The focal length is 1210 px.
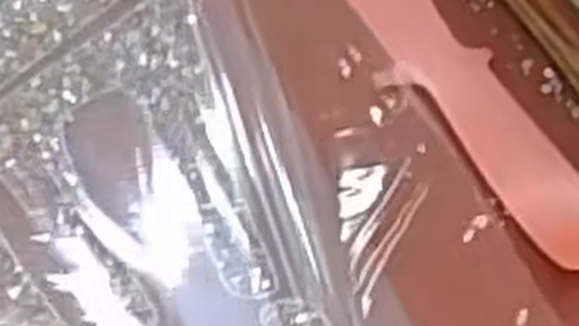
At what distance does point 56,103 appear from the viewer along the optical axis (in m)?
0.532

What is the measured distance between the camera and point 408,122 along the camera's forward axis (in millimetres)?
515

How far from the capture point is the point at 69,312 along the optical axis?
0.484 meters

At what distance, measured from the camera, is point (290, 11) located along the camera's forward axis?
0.550m

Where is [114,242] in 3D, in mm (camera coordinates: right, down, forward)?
(-71, 32, 497)

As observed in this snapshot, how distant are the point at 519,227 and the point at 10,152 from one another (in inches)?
8.48

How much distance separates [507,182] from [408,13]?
97 millimetres

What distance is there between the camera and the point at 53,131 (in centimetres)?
52.5

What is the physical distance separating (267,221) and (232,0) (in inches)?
4.60

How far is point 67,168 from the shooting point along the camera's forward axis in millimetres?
516

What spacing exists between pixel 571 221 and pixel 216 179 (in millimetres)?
147

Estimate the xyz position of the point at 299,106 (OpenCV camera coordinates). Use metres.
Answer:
(0.005, -0.024, 0.521)

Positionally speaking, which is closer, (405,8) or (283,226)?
(283,226)

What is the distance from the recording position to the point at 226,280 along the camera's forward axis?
483 millimetres

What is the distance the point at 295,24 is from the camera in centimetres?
54.6

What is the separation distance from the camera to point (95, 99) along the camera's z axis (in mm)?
531

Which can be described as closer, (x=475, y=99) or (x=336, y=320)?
(x=336, y=320)

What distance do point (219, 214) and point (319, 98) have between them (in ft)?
0.224

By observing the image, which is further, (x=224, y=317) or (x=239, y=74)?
(x=239, y=74)

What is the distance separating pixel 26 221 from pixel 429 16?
0.197m

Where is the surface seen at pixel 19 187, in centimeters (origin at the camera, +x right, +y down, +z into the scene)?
(-11.2, 1.0, 51.2)
